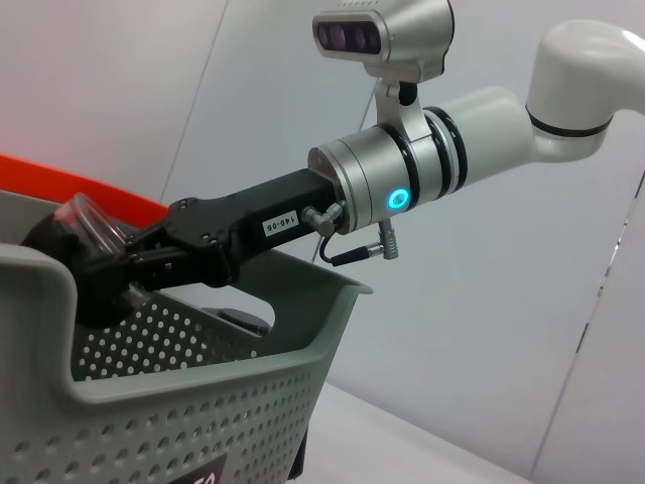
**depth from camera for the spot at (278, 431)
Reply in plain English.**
The distance from the camera to the spot at (278, 431) is 31.4 centimeters.

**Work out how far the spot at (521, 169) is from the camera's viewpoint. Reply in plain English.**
The scene depth at the spot at (521, 169) is 82.5 centimeters.

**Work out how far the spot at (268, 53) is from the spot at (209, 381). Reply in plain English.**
The distance separating the spot at (268, 53) and the spot at (209, 381) is roughly 76.6 centimeters.

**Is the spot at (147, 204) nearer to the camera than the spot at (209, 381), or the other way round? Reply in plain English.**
Looking at the spot at (209, 381) and the spot at (147, 204), what sits nearer the lens is the spot at (209, 381).

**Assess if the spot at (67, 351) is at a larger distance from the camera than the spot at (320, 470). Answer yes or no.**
no

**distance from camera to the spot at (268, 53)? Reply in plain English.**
Along the camera's viewing axis, the spot at (268, 53) is 90.2 centimeters out.

